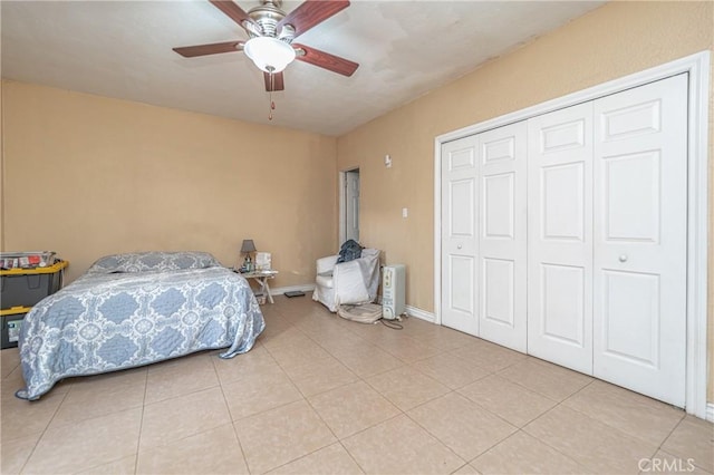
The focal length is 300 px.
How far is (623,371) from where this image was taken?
204 centimetres

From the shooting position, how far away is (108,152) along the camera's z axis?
366 centimetres

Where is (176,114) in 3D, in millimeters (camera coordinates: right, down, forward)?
(-2421, -1656, 4004)

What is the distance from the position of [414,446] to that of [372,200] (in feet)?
10.9

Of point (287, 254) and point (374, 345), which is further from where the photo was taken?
point (287, 254)

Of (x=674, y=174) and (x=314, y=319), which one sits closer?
(x=674, y=174)

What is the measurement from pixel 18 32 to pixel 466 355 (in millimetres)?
4562

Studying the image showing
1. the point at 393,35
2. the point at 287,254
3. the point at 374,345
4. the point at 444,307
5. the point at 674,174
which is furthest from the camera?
the point at 287,254

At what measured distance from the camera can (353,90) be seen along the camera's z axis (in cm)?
343

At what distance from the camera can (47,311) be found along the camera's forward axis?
6.74 feet

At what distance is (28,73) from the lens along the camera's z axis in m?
3.04

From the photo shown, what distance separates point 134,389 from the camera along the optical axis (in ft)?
6.88

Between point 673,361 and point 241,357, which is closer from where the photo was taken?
point 673,361

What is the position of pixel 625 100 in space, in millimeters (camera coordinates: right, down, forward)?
(1808, -921, 2008)

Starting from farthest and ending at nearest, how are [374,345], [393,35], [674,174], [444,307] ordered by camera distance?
1. [444,307]
2. [374,345]
3. [393,35]
4. [674,174]

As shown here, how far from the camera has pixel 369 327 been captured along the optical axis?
3.34m

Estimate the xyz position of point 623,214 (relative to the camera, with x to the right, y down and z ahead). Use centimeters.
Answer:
(181, -16, 203)

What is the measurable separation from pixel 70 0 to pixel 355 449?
3.38m

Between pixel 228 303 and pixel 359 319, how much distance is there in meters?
1.50

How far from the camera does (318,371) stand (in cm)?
232

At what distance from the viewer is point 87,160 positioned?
140 inches

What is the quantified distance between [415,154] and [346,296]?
196cm

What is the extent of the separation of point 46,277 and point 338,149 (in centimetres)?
410
